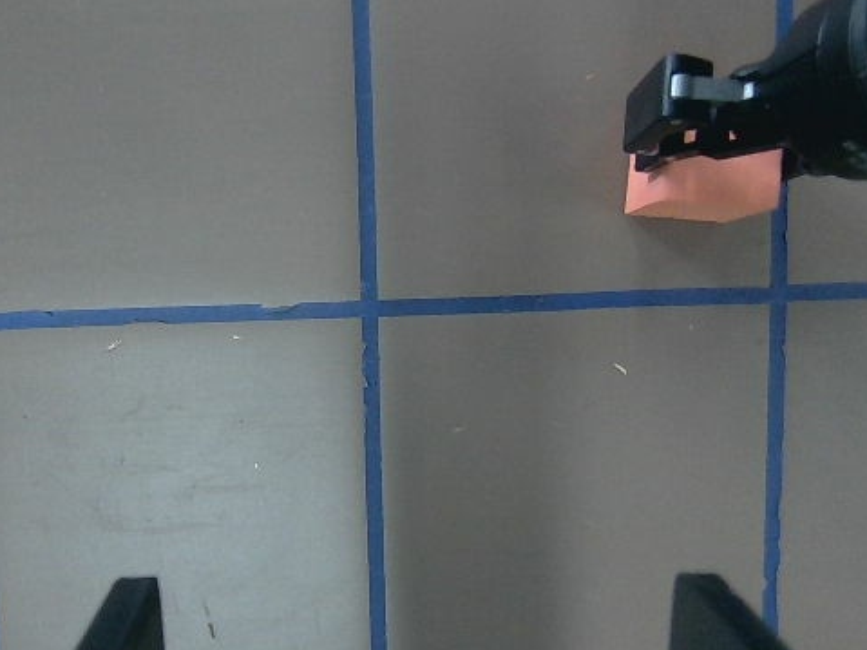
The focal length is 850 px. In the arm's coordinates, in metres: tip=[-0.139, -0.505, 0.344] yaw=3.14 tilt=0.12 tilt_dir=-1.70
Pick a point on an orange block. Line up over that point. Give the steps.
Orange block: pixel (703, 187)
Where the gripper would land: (379, 402)
Offset right in the image ≈ 0.166 m
Offset up in the image ≈ 0.114 m
Image right, in the arm's axes = (cos(yaw), sin(yaw)) = (cos(3.14), sin(3.14)) = (-1.000, 0.002)
Image up, in the arm's axes = (-sin(yaw), cos(yaw)) = (-0.002, -1.000)
Move = offset right × image right + offset up × image up = 0.166 × (-1.000, 0.002) + 0.114 × (-0.002, -1.000) = (-0.166, -0.114) m
Goal = tip + move = (-0.139, -0.505) + (-0.166, -0.114) = (-0.305, -0.619) m
Length of the move = √((-0.166)² + (-0.114)²) = 0.201 m
Lined up to begin with (within 0.02 m)? 0.201 ≥ 0.02, so no
